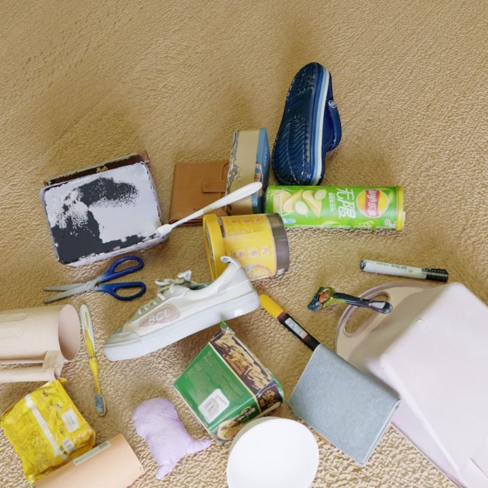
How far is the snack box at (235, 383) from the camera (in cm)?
80.9
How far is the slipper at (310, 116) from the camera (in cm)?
109.1
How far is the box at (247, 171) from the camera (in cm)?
104.0
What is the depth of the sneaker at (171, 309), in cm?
86.7
